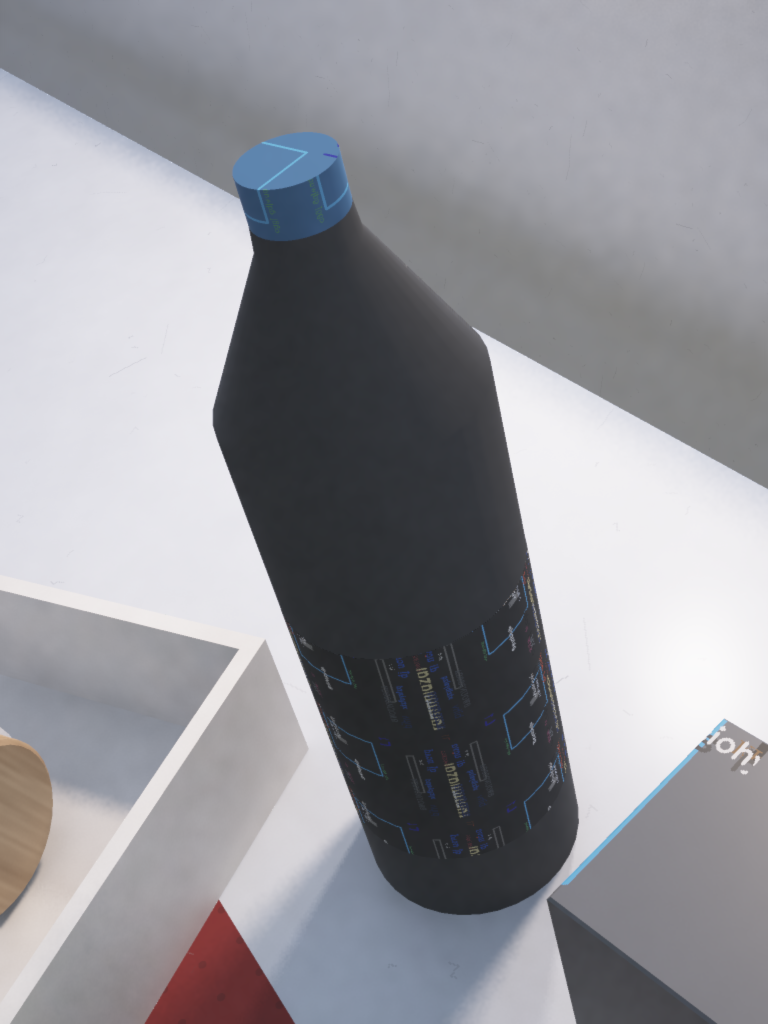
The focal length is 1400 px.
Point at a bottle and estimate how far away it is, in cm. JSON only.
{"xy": [394, 541], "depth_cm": 41.7}
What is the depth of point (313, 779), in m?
0.619
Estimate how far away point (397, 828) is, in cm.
52.4
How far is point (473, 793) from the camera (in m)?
0.502
